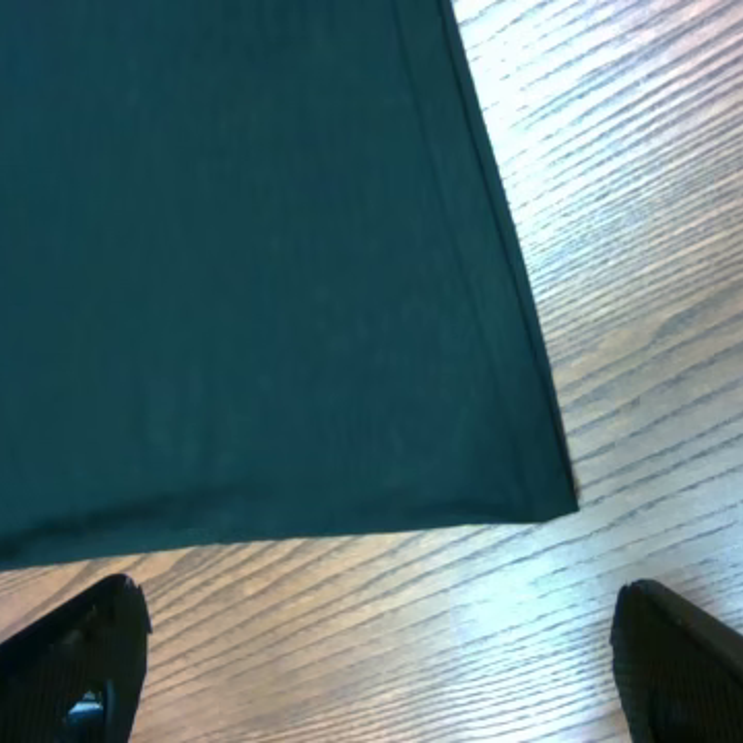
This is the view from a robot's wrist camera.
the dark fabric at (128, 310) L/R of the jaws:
Left.
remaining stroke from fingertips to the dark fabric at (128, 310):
9 in.
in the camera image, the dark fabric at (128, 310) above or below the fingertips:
Above.
